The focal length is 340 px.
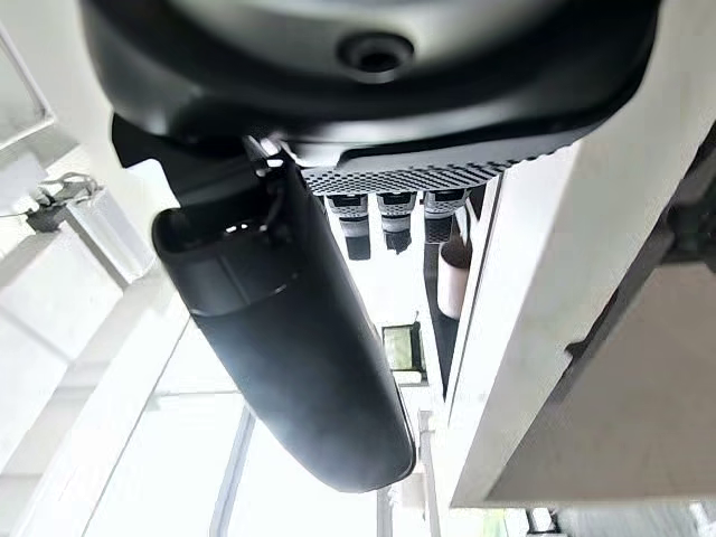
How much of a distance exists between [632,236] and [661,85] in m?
0.044

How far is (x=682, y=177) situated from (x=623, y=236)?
0.074 feet

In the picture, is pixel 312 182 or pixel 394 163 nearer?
pixel 394 163

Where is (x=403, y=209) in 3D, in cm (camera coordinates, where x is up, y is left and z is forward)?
(3.2, -2.1, 15.2)

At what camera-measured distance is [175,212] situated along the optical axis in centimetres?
5.7

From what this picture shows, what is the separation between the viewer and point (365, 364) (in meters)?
0.072

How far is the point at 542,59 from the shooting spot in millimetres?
44

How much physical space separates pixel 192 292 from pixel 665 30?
11.5cm

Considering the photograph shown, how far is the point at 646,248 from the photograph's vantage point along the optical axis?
12.3 centimetres

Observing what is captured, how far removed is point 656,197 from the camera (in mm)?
100

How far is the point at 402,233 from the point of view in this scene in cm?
17.4

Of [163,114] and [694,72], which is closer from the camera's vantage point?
[163,114]

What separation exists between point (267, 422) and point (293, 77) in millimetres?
66

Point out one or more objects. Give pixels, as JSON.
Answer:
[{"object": "cup", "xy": [453, 280]}]

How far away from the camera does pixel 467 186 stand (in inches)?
3.62

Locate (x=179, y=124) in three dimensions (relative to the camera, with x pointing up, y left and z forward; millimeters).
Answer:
(23, 26, 49)

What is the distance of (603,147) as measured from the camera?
0.307ft

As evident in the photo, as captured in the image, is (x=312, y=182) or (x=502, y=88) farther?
(x=312, y=182)
